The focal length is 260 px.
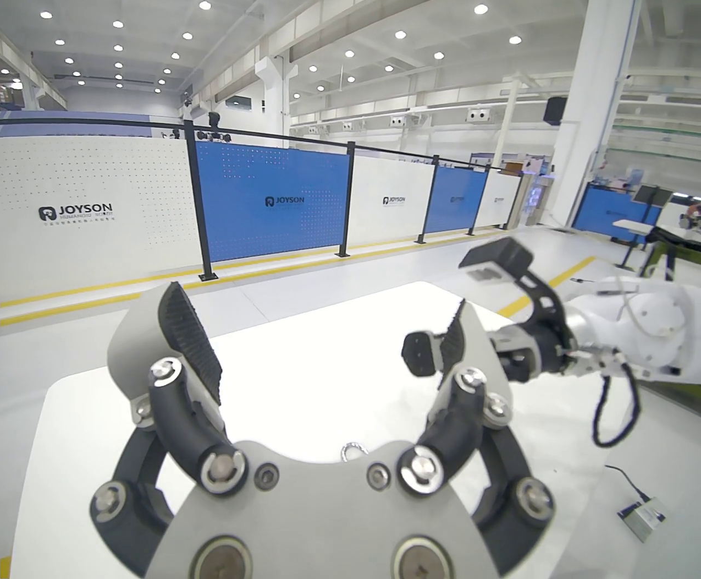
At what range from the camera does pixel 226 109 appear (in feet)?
24.11

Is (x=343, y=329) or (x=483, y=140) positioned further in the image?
(x=483, y=140)

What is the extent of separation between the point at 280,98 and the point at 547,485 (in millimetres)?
9385

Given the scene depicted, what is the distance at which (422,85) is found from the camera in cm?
797.2

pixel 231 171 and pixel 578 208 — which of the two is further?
pixel 578 208

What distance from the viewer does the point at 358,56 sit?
760.0 centimetres

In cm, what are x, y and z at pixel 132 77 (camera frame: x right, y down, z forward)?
(-637.1, -625.0, 675.7)

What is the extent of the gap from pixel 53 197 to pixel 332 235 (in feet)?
7.05

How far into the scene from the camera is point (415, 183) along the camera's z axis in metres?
3.30

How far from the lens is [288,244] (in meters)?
2.49

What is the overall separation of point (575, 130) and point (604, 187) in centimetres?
125.7

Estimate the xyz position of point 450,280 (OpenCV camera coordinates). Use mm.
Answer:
(997, -90, 2681)

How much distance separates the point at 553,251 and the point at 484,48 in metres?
6.69

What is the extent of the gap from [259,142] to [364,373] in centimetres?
214.0

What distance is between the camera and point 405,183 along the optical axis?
10.471 feet

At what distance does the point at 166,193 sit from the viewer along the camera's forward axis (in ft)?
5.59

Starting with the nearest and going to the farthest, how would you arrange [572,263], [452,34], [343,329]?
[343,329]
[572,263]
[452,34]

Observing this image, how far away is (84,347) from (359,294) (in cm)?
177.8

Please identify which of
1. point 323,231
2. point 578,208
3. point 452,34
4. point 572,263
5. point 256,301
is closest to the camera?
point 256,301

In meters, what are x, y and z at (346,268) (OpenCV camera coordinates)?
(-0.040, -0.209, 2.624)

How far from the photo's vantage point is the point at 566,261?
3639 millimetres

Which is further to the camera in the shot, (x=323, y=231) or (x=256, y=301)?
(x=323, y=231)

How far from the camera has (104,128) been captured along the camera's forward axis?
1.41 m
